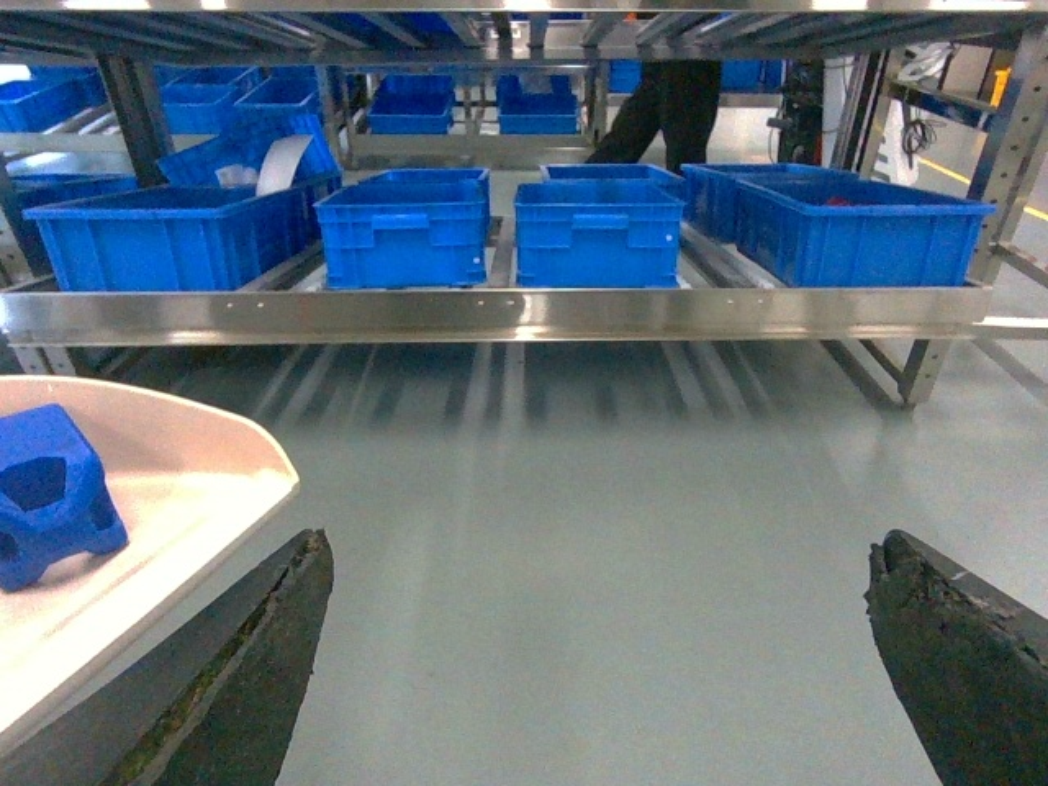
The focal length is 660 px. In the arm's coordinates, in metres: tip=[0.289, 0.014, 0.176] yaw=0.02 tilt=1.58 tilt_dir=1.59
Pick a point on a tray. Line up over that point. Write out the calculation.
Tray: pixel (164, 492)
Spot straight below the gripper: below the picture
Offset right in the picture ≈ -0.183 m
Offset up in the picture ≈ 0.163 m
Picture right, in the arm's axes = (cos(yaw), sin(yaw)) = (cos(0.02), sin(0.02)) = (1.000, 0.020)
Picture up, in the arm's axes = (-sin(yaw), cos(yaw)) = (-0.020, 1.000)
Move = offset right × picture right + offset up × picture up = -0.183 × (1.000, 0.020) + 0.163 × (-0.020, 1.000) = (-0.186, 0.159) m
Target = tip + move = (0.289, 0.014) + (-0.186, 0.159) = (0.103, 0.173) m
Distance to move = √((-0.186)² + 0.159²) = 0.245 m
Lined up before the move (within 0.02 m)? 0.245 ≥ 0.02, so no
